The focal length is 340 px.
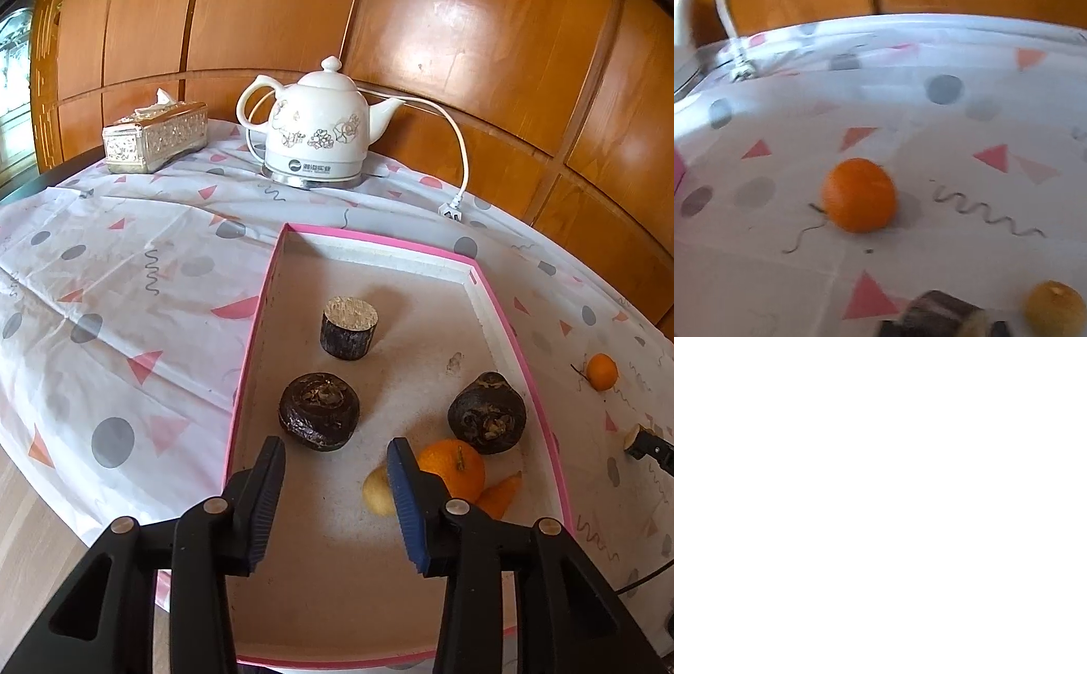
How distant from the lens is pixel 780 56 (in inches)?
16.75

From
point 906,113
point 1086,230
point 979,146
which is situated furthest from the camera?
point 906,113

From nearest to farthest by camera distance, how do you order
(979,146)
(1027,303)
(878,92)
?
(1027,303), (979,146), (878,92)

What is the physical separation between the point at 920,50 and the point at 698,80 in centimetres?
36.6

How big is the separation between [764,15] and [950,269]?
451 millimetres

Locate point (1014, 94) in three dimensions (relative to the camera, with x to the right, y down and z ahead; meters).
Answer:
(0.102, -0.061, 0.248)

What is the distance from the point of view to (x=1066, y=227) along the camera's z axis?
0.160m

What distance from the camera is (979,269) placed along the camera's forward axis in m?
0.152

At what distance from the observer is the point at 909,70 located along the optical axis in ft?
0.919

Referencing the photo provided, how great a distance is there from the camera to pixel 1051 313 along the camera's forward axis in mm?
112

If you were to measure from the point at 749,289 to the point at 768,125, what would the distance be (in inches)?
6.32

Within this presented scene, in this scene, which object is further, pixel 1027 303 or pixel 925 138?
pixel 925 138

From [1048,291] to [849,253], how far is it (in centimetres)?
10.2

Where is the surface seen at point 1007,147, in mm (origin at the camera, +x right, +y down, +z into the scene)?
(84, -16, 215)

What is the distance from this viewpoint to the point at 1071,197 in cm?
17.5

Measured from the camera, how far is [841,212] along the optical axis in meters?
0.170

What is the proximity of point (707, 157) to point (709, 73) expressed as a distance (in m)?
0.269

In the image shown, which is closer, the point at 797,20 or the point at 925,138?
the point at 925,138

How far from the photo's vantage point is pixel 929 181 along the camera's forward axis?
0.204 metres

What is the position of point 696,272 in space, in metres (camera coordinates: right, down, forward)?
(-0.118, 0.057, 0.182)

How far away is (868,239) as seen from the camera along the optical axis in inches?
7.03

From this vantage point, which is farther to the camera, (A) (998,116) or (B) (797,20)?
(B) (797,20)

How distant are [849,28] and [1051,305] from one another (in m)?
0.376
